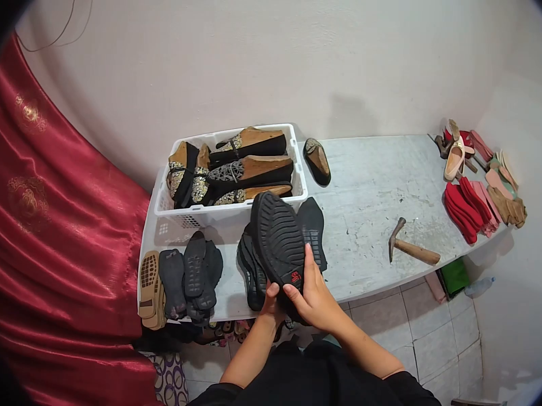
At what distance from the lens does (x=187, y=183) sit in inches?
24.23

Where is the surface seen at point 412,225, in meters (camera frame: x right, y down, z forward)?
(0.519, 0.084, 0.637)

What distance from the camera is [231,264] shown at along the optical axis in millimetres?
626

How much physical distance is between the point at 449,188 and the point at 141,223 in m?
1.339

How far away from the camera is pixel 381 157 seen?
32.38 inches

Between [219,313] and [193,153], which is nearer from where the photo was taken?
[219,313]

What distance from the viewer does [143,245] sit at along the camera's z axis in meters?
0.677

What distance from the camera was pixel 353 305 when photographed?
1143 millimetres

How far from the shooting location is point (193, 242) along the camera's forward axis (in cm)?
62.8

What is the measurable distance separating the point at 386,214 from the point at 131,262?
1022 mm

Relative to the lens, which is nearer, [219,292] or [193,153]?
[219,292]

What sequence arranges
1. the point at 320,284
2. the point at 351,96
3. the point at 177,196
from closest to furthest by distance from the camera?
the point at 320,284, the point at 177,196, the point at 351,96

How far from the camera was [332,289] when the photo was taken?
1.807 feet

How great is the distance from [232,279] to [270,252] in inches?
13.61

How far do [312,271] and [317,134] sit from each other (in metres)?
0.705

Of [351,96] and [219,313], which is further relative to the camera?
[351,96]

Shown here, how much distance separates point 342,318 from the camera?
278mm

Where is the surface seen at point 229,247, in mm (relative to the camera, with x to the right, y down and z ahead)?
(-136, 145, 660)

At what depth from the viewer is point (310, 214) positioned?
658mm

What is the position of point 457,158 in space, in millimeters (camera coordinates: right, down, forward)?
(906, -219, 698)

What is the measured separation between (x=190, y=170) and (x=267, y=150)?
249 millimetres

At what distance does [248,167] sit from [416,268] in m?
0.629

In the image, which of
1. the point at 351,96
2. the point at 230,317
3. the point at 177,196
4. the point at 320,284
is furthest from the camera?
the point at 351,96
